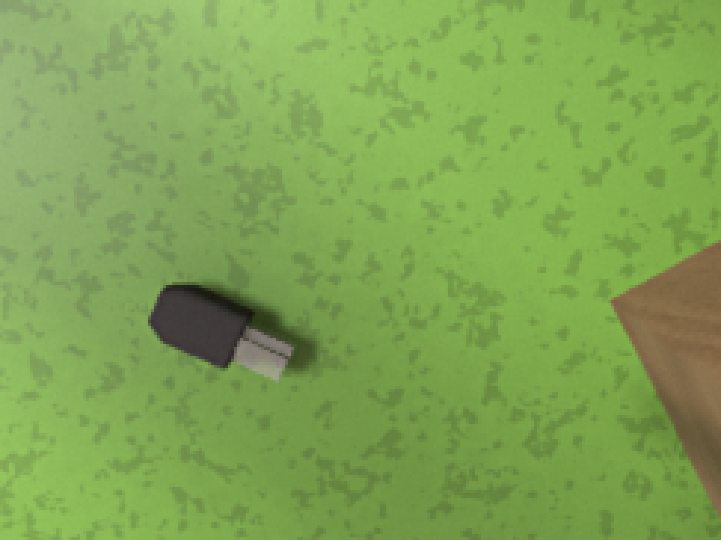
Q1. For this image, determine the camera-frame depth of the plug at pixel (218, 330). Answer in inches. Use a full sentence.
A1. From the viewpoint of this photo, the plug at pixel (218, 330) is 8.1 inches away.

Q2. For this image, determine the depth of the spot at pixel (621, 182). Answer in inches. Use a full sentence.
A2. From the viewpoint of this photo, the spot at pixel (621, 182) is 8.1 inches away.

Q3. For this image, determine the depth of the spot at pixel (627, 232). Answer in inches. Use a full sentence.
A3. From the viewpoint of this photo, the spot at pixel (627, 232) is 8.2 inches away.

